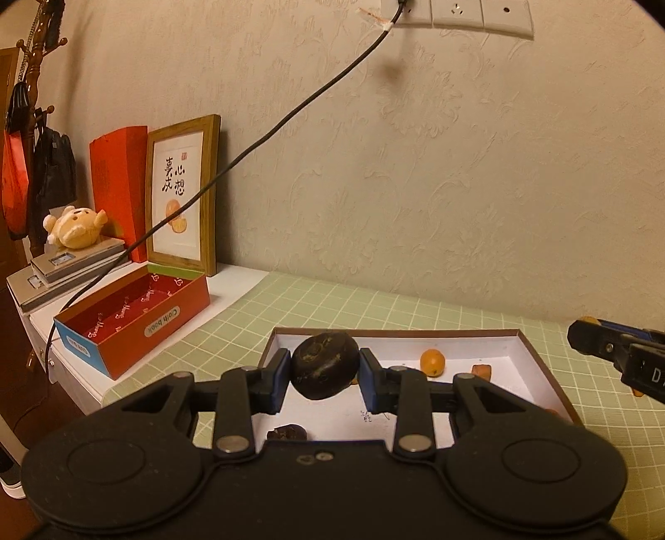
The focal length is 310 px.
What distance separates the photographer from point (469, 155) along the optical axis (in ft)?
1.41

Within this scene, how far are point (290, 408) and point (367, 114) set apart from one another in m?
0.46

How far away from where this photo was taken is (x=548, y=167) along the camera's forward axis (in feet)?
1.23

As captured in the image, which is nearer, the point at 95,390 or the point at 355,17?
the point at 95,390

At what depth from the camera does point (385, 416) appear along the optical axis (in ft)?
0.97

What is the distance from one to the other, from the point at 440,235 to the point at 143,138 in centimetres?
74.0

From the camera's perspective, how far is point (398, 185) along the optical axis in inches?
19.57

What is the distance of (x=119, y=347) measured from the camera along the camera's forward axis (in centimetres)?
33.3

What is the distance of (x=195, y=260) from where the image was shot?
64.1 centimetres

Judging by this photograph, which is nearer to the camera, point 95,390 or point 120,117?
point 95,390

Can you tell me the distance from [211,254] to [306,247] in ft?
0.68

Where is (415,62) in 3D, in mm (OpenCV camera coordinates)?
(145, -357, 397)

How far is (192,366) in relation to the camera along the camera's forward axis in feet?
1.21

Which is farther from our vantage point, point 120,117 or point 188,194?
point 120,117

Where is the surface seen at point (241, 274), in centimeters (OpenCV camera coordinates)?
(-18.0, -1.4, 63.9)

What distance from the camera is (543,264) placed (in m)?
0.44

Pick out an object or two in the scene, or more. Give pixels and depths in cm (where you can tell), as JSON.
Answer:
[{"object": "small orange fruit", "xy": [432, 362], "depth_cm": 33.9}, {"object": "plush toy", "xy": [75, 229], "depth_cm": 60.0}, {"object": "open red box", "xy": [133, 319]}, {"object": "black cable", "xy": [302, 106]}, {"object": "shallow white tray", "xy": [515, 353], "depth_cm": 34.8}, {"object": "dark fruit", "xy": [287, 432], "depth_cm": 25.4}]

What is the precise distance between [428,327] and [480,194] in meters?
0.23
